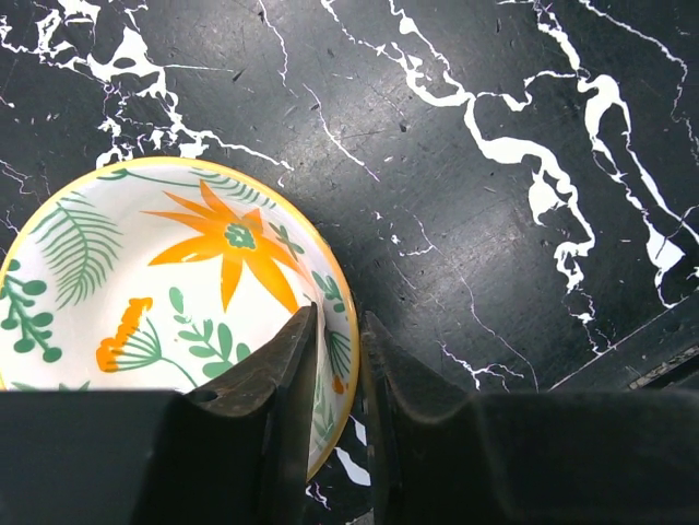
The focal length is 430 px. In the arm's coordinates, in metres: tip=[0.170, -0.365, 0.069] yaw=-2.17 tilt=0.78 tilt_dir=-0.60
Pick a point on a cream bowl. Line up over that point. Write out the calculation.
Cream bowl: at (164, 295)
Going straight down, the gripper lands at: (336, 318)
Error right in the picture ≈ -0.075 m
Error up in the picture ≈ 0.002 m
Picture right, in the arm's axes = (cos(yaw), sin(yaw)) = (cos(-2.17), sin(-2.17)) = (-0.564, -0.826)
Picture up, in the arm's axes = (-sin(yaw), cos(yaw)) = (0.826, -0.564)
Move = error right · picture right + error up · picture up = -0.075 · (-0.564, -0.826) + 0.002 · (0.826, -0.564) = (0.044, 0.061) m
New position = tip + move = (0.170, -0.365) + (0.044, 0.061) = (0.214, -0.304) m
Distance to move = √(0.044² + 0.061²) = 0.075 m
Lined up already (within 0.02 m)? 0.075 ≥ 0.02, so no
